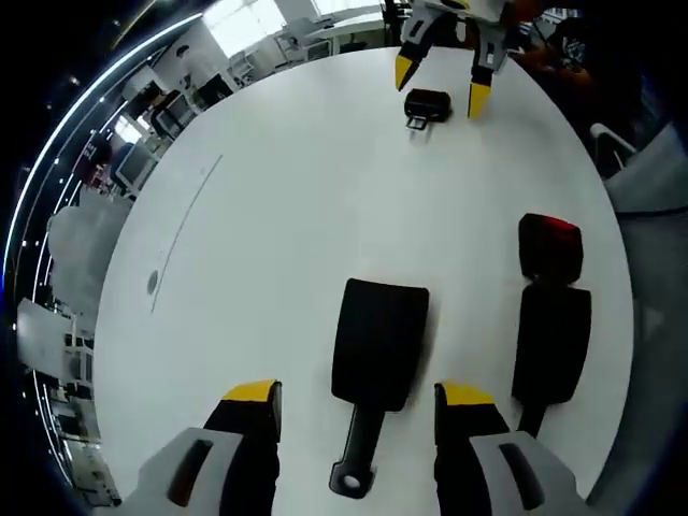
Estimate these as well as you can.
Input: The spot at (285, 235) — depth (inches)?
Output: 7.9 inches
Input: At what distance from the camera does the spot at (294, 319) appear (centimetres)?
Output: 17.0 centimetres
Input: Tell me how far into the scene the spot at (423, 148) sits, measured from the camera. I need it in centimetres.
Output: 19.3 centimetres
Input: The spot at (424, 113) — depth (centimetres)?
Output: 19.5 centimetres
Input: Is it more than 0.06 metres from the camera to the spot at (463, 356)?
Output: yes
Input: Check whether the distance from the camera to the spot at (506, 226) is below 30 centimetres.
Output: yes
